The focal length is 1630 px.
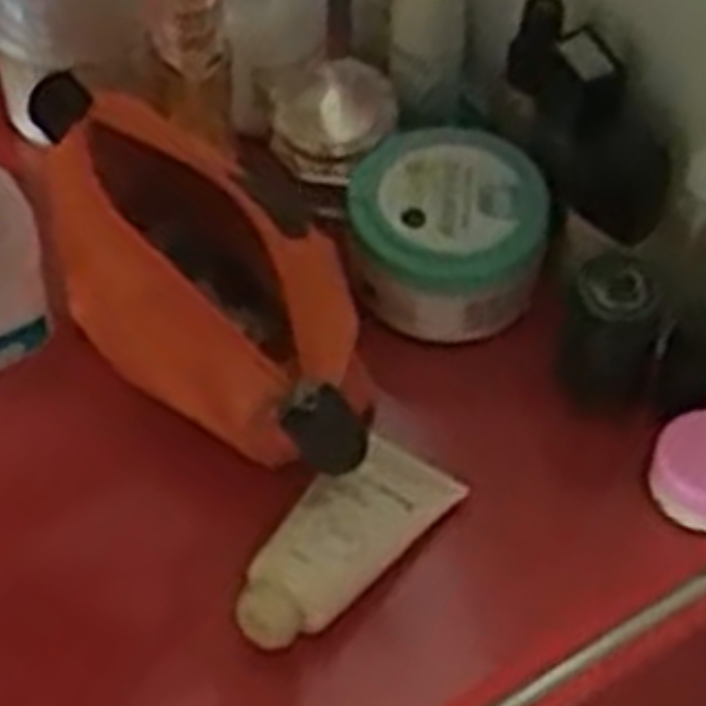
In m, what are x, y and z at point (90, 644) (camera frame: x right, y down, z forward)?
(-0.244, 0.272, 1.517)

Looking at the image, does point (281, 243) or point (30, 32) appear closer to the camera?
point (281, 243)

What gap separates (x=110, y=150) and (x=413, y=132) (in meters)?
0.152

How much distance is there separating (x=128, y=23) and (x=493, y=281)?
0.212 meters

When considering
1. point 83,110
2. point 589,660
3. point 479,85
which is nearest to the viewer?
point 589,660

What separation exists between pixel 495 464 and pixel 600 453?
2.76 inches

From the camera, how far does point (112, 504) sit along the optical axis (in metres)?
1.478

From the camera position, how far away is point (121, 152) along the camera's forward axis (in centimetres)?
73.6

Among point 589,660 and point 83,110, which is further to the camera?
point 83,110

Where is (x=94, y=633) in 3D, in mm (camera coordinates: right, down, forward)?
(-240, 261, 1515)

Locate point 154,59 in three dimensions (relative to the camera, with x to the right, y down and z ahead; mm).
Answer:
(-94, -140, 767)

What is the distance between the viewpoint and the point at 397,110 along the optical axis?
80.7 cm

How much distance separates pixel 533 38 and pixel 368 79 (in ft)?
0.344

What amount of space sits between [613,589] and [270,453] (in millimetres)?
225

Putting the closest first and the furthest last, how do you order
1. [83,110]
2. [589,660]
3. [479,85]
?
1. [589,660]
2. [83,110]
3. [479,85]

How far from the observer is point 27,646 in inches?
60.51

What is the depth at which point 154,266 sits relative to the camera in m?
0.701

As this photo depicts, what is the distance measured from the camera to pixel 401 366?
819 millimetres

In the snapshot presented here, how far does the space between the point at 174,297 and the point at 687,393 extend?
24.3cm

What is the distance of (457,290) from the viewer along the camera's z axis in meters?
0.772

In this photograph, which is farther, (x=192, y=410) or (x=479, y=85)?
(x=479, y=85)

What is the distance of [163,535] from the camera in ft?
4.802

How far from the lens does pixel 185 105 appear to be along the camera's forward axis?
0.762 metres
